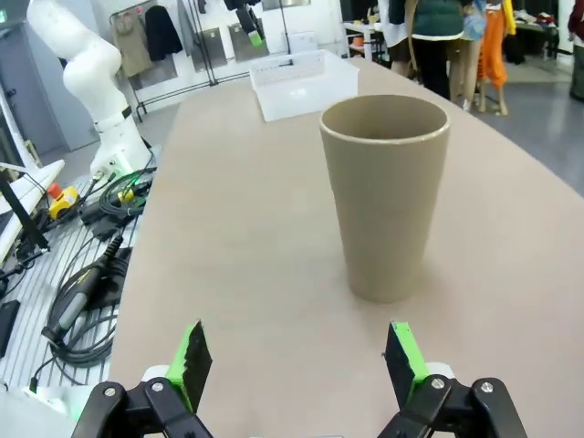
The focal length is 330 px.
[request] The surface at [93, 131] is how far from the camera?
(A) 1692.6 cm (B) 182.9 cm (C) 806.2 cm (D) 384.0 cm
[reply] (D)
[request] Need depth of the surface at [43, 349] from the camera.
(A) 45.5 cm (B) 25.4 cm
[reply] (A)
[request] What is the depth value of the cup at [386, 195]?
(A) 19.7 cm (B) 11.6 cm
[reply] (A)
